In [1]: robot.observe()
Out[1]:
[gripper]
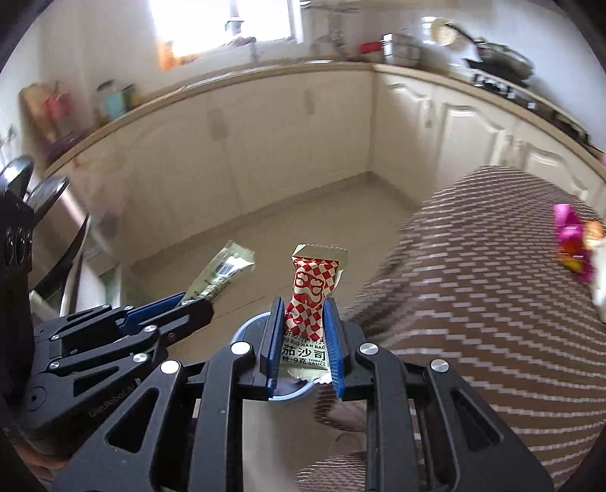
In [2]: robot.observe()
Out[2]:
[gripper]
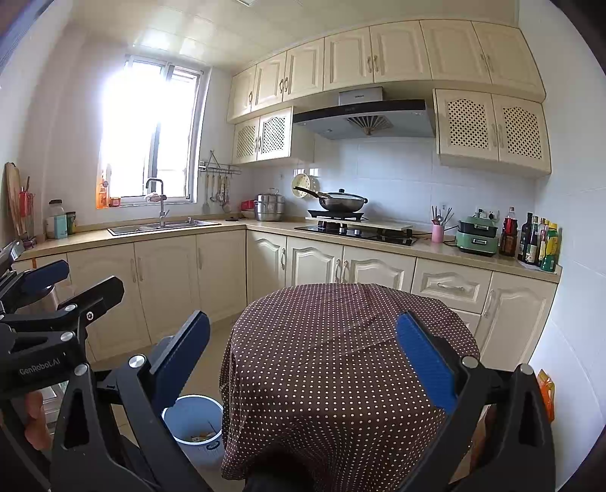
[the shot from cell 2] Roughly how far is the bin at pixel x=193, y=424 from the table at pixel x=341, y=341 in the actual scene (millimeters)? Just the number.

796

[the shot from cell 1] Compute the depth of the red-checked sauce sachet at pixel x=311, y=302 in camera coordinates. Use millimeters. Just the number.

122

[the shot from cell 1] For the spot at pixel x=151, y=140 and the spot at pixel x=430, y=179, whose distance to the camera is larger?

spot at pixel x=430, y=179

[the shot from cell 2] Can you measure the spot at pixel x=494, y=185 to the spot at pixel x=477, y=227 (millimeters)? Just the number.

579

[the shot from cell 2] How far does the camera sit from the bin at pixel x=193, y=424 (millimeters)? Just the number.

684

